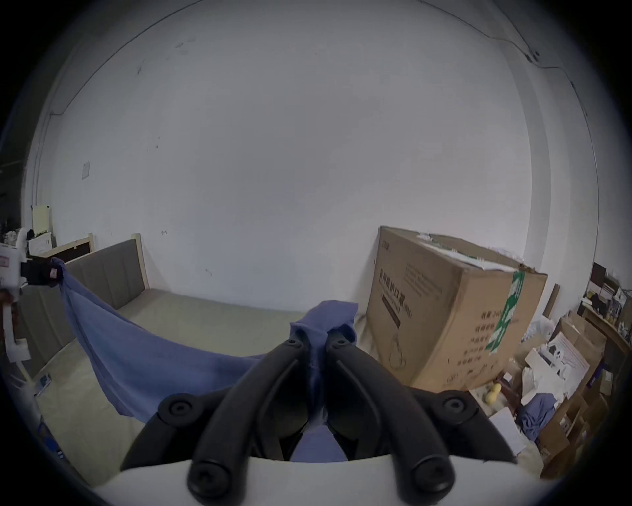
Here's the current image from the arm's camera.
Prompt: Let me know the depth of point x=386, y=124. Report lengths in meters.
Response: 0.753m

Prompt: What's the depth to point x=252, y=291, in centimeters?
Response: 100.1cm

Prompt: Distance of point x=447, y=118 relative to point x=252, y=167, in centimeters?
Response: 112.3cm

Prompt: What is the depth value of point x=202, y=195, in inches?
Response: 33.9in

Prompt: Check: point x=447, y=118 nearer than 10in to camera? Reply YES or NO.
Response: NO

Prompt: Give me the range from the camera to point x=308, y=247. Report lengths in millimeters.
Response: 935mm

